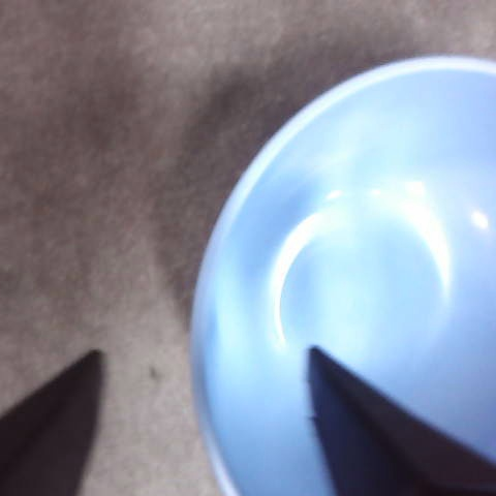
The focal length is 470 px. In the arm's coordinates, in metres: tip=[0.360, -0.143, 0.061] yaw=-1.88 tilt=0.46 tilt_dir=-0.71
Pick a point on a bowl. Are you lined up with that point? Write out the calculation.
Bowl: pixel (384, 259)
Going straight down, the gripper lands at: (209, 361)
Error right in the picture: about 0.066 m
Error up in the picture: about 0.028 m
Picture right, in the arm's axes = (cos(yaw), sin(yaw)) = (cos(-1.88), sin(-1.88)) = (-0.304, -0.953)
Picture up, in the arm's axes = (-sin(yaw), cos(yaw)) = (0.953, -0.304)
Move = error right * picture right + error up * picture up = 0.066 * (-0.304, -0.953) + 0.028 * (0.953, -0.304) = (0.007, -0.071) m
New position = tip + move = (0.360, -0.143) + (0.007, -0.071) = (0.367, -0.214) m
Length of the move = sqrt(0.007^2 + (-0.071)^2) = 0.071 m
Lined up (within 0.02 m)? 0.071 >= 0.02, so no
